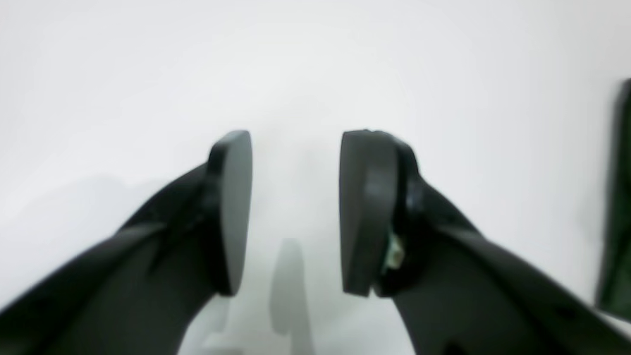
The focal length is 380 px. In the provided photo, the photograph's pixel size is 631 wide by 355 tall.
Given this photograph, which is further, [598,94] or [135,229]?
[598,94]

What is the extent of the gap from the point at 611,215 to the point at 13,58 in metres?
0.453

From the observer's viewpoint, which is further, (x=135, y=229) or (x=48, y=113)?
(x=48, y=113)

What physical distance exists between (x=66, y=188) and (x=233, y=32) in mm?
115

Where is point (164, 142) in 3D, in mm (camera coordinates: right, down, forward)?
(-75, -17, 188)

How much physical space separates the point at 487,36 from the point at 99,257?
316 millimetres

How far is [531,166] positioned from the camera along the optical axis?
1.020 ft

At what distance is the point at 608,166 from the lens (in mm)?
357

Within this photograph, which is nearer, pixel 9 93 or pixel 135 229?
pixel 135 229

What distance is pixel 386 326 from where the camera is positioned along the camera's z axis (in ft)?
0.771

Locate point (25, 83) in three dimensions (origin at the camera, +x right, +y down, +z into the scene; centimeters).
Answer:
(-12.7, -4.1, 16.5)

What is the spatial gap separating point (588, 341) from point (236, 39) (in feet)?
0.662

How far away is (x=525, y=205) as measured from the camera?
0.994 ft

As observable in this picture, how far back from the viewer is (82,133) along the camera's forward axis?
6.82 inches

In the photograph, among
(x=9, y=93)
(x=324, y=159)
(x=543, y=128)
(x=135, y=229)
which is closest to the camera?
(x=135, y=229)

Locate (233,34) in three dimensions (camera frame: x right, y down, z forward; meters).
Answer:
(-0.045, -0.078, 0.210)

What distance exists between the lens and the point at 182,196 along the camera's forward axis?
8.9 cm

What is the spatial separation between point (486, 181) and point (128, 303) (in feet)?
0.891

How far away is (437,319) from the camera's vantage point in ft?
0.267

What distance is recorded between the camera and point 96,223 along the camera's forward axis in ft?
0.565

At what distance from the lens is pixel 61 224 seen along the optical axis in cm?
16.6

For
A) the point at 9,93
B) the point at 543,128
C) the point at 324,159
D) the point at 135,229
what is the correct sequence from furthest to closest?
the point at 543,128, the point at 324,159, the point at 9,93, the point at 135,229
